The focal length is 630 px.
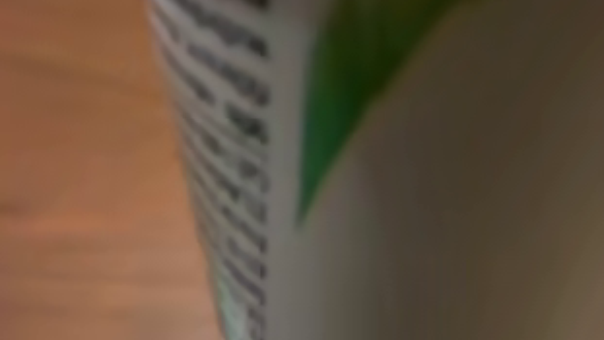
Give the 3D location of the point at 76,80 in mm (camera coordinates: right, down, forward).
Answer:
(-135, -53, 407)

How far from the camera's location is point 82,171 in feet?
1.282

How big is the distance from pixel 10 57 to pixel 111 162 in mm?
95

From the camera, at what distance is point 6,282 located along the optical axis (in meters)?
0.377

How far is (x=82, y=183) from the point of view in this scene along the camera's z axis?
0.389 metres

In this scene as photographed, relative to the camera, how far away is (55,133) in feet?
1.309

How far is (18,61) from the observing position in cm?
41.4

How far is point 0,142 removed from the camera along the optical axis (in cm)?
40.1

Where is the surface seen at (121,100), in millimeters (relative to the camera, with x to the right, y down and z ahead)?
(-107, -41, 401)

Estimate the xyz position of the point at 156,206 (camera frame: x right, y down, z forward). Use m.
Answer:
(-0.083, 0.022, 0.381)

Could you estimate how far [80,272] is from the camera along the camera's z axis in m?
0.375

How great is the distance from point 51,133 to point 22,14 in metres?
0.081

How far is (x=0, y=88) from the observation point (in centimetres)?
41.0

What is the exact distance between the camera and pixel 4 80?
0.411 meters
